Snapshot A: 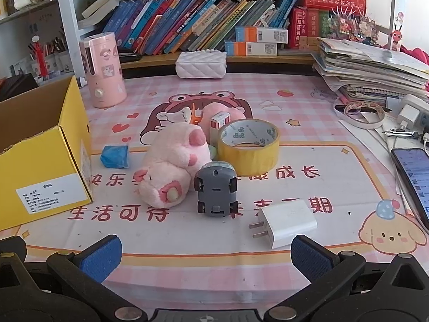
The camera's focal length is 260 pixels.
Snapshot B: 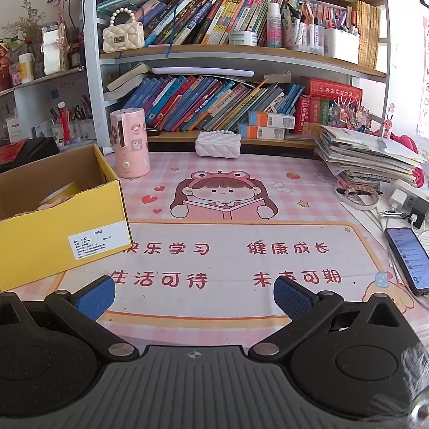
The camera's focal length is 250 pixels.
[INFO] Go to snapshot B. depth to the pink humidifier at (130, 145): 0.530 m.
